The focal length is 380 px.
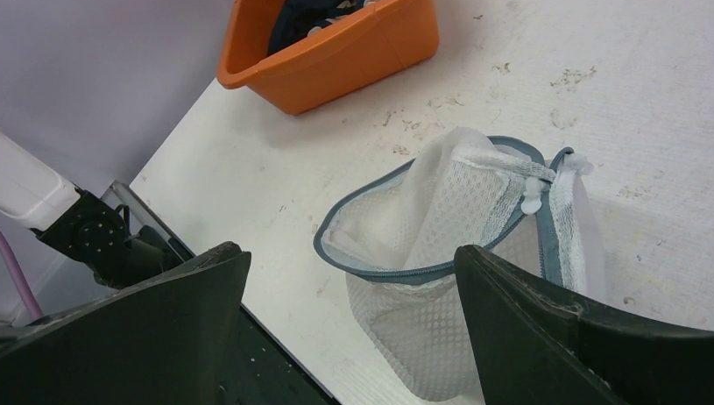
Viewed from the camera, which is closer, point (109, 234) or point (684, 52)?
point (684, 52)

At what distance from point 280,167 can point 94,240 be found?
21.7 centimetres

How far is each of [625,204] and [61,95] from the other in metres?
0.75

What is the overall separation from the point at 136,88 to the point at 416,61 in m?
0.50

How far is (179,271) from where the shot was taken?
0.11 meters

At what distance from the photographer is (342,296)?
0.35m

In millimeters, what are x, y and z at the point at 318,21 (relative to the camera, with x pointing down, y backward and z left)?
(-245, -513, 52)

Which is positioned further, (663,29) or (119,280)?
(119,280)

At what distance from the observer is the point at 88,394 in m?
0.06

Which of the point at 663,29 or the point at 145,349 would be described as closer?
the point at 145,349

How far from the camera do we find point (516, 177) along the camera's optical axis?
162 millimetres

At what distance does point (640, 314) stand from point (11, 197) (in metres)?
0.52

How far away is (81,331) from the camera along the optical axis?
6.2 centimetres

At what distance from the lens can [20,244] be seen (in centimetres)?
61.7

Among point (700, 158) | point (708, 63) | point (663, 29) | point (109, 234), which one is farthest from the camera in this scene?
point (109, 234)

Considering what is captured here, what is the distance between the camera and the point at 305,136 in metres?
0.49

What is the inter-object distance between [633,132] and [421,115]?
19.2 cm

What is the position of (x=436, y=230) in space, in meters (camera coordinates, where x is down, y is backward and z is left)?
(0.014, -0.182, -0.038)

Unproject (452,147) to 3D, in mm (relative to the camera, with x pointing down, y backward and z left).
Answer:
(-27, -185, -46)

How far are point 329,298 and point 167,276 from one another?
267 millimetres

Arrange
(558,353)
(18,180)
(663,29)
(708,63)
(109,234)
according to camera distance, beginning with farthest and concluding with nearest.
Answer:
(109,234) > (18,180) > (663,29) > (708,63) > (558,353)

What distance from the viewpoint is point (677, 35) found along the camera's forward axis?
0.32 metres

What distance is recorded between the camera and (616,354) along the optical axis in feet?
0.19
